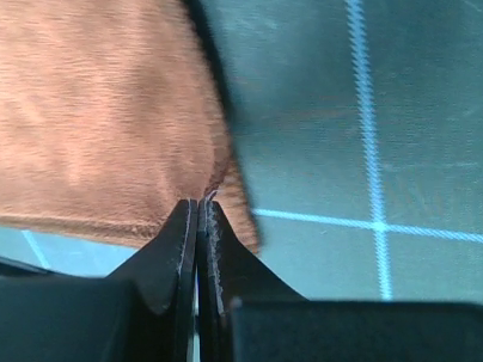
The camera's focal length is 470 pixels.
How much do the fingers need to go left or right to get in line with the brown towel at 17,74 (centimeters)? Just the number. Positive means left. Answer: 7
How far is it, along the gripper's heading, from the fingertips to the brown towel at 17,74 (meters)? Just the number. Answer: 0.06
